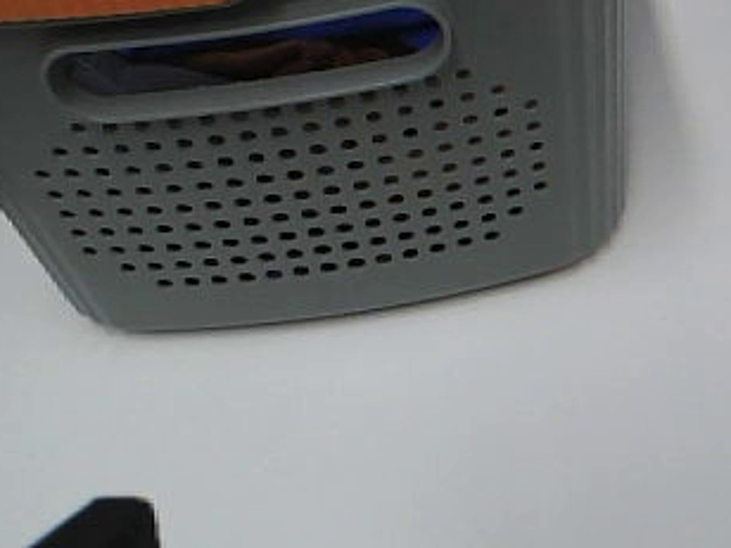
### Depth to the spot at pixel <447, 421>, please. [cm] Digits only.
42.8

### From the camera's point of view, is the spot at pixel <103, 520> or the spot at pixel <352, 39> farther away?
spot at pixel <352, 39>

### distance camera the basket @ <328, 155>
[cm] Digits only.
39.0

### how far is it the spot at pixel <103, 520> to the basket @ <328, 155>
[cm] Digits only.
28.6

